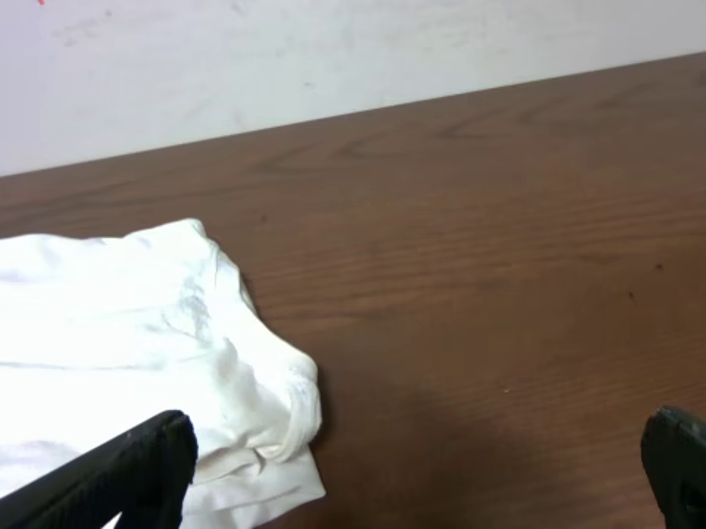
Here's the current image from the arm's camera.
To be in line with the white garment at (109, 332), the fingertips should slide 16.0 cm left.
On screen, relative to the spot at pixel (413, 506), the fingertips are higher.
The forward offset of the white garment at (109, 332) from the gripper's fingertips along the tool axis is 13.3 cm.
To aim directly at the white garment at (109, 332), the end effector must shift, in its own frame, down.
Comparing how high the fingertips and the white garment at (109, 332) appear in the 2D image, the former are lower.
